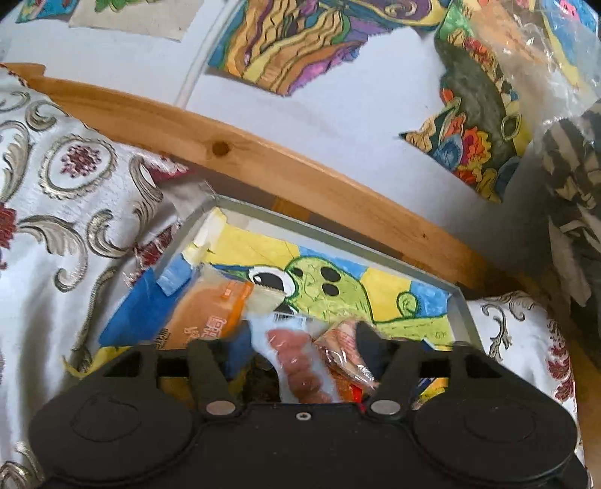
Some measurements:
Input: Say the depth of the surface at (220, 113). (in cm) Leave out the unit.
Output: 33.6
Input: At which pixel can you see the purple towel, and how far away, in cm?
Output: Not found.
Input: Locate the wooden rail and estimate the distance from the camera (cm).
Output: (301, 181), 32.2 cm
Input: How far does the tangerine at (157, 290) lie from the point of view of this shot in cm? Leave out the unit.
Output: Tangerine not visible.
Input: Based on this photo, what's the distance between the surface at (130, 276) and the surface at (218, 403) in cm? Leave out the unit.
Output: 19.4
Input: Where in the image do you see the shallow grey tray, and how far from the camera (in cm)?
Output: (464, 312), 32.9 cm
